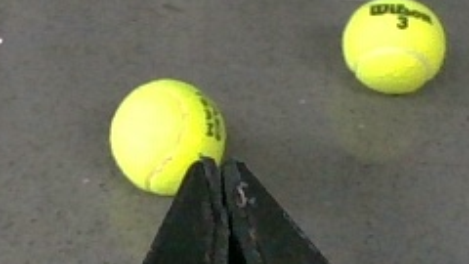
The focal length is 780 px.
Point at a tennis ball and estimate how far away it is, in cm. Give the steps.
Position in the image: (165, 124)
Opposite edges: (119, 167), (210, 100)
Apparent size = sqrt((210 - 119)^2 + (167 - 100)^2) = 113 px
Real size ≈ 6.5 cm
Depth = focal length * real size / apparent size = 780 * 6.5 / 113 = 44.9 cm
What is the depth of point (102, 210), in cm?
45.6
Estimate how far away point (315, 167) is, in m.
0.497
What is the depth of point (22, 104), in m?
0.531
